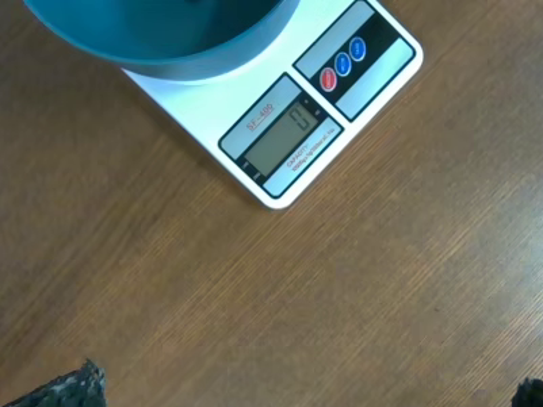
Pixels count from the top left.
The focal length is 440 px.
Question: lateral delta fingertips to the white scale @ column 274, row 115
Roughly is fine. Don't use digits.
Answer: Left: three centimetres.

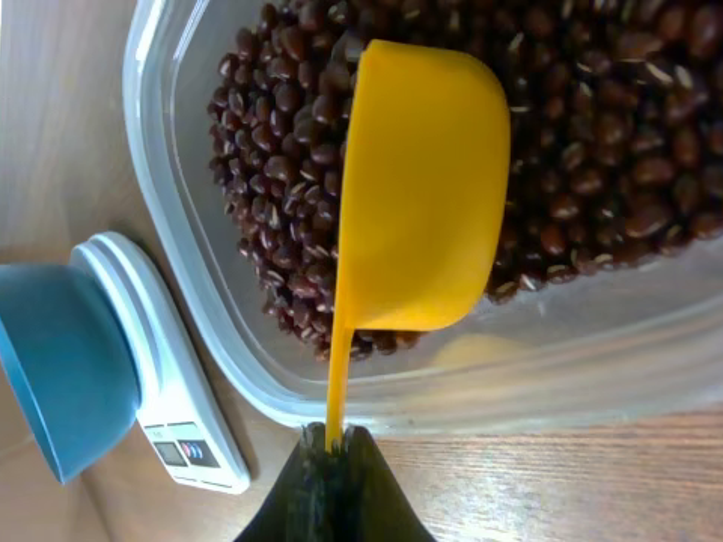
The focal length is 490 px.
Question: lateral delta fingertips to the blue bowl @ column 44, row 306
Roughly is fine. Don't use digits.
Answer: Left: nineteen centimetres.

